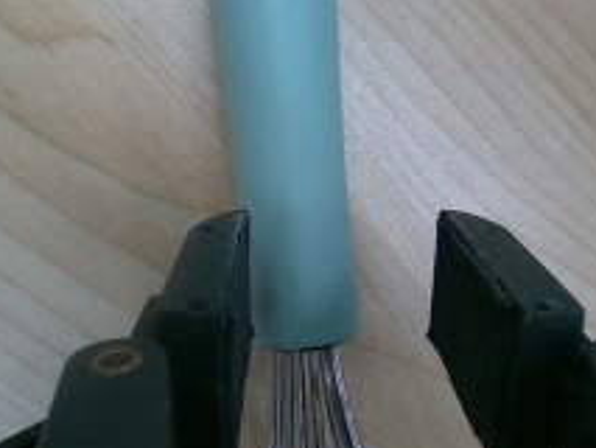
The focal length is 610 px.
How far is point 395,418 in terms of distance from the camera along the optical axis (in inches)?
5.71

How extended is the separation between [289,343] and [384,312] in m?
0.048

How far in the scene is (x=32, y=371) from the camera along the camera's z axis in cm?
13.6

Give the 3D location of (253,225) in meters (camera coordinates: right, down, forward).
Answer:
(-0.007, 0.000, 0.103)

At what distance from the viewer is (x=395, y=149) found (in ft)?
0.462

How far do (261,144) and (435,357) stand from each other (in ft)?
0.248

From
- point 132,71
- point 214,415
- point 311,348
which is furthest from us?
point 132,71

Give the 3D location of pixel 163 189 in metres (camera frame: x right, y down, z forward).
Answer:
(-0.030, -0.008, 0.136)

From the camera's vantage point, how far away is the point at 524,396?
2.98 inches

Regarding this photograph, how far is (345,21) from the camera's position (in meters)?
0.137

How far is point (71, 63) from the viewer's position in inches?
5.21

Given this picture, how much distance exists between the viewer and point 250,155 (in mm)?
100

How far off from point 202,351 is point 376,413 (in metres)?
0.083

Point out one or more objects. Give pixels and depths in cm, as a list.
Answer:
- whisk (284,119): 9.8 cm

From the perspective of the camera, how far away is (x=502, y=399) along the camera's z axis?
77 millimetres

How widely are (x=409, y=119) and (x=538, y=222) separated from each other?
0.040 metres

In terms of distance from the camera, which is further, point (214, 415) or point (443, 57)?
point (443, 57)

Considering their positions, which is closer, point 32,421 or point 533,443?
point 533,443
